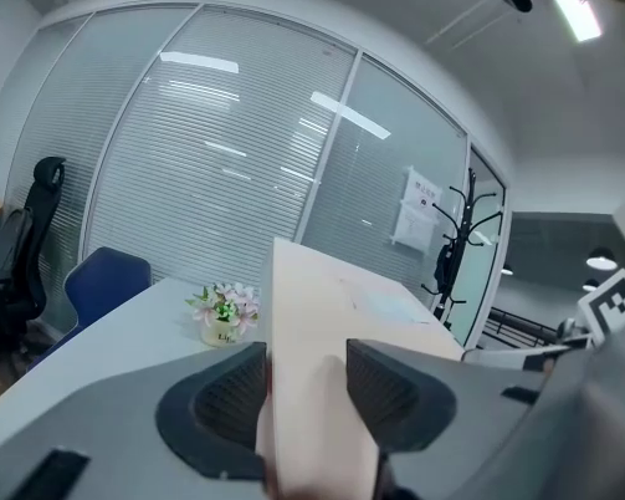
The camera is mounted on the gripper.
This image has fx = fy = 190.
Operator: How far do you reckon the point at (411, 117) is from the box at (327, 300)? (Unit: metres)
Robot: 1.390 metres
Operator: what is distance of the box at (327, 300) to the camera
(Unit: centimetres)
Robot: 15.4 centimetres
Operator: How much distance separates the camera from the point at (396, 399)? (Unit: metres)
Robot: 0.068 metres
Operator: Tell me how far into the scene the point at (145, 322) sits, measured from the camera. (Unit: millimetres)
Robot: 377 millimetres
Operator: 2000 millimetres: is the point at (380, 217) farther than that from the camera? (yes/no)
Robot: no
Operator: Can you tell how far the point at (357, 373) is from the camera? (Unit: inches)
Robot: 4.0 inches
